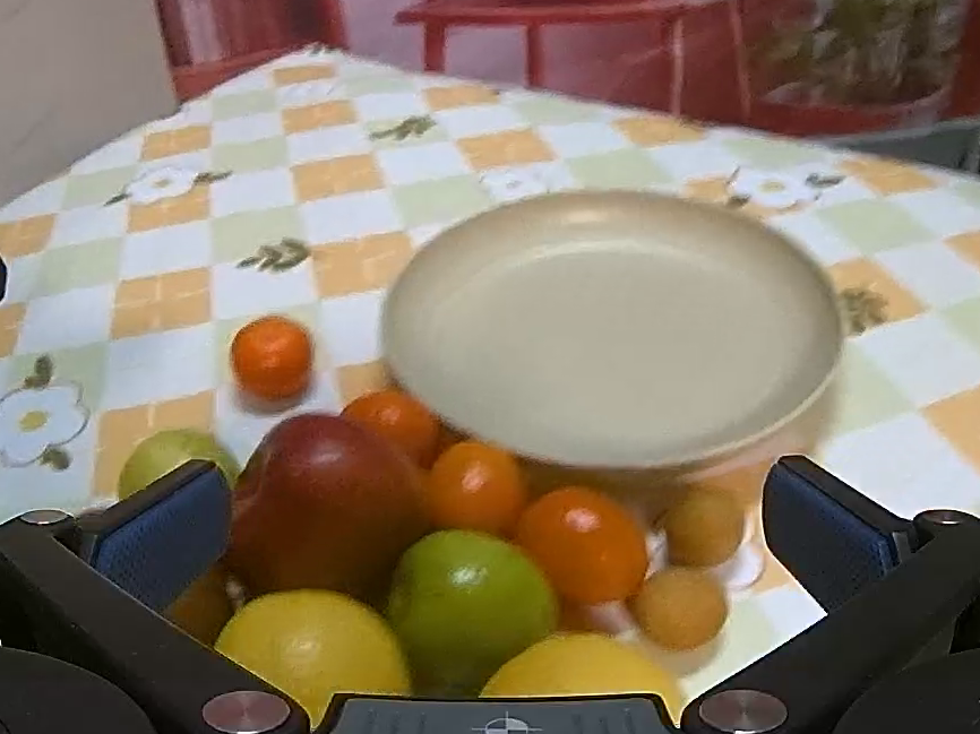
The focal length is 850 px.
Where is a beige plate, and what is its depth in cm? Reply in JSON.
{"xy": [610, 326], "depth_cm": 37.6}
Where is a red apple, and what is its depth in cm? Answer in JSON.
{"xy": [327, 501], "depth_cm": 22.8}
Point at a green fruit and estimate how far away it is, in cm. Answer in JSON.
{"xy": [474, 592], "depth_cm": 21.9}
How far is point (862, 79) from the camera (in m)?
1.153
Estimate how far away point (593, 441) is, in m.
0.314
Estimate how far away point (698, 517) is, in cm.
25.7
